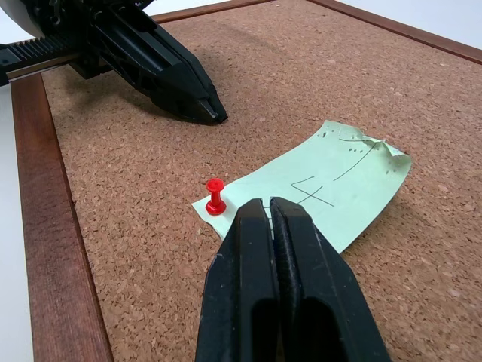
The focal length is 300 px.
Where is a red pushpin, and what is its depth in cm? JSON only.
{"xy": [215, 207], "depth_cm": 11.3}
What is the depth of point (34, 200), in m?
0.12
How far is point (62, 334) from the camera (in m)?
0.08
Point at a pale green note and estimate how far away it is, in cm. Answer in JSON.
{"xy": [343, 173], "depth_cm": 12.2}
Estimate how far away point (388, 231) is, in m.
0.11
